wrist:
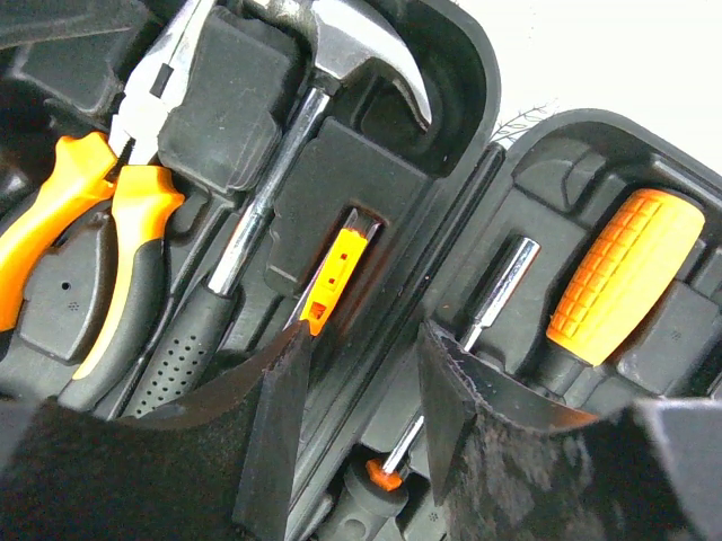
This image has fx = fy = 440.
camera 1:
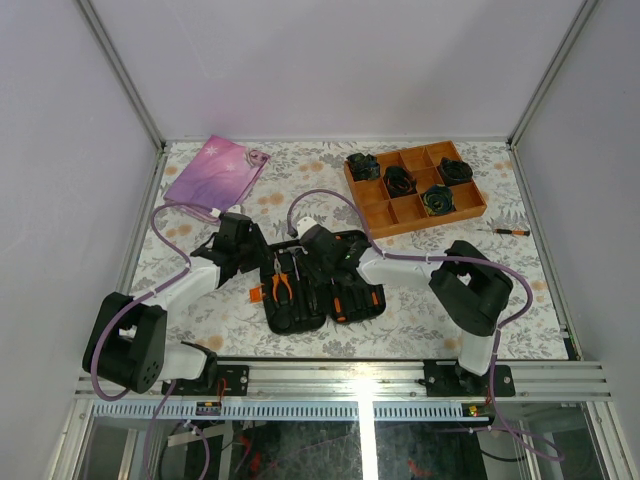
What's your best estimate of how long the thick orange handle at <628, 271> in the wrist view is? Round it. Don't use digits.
eight centimetres
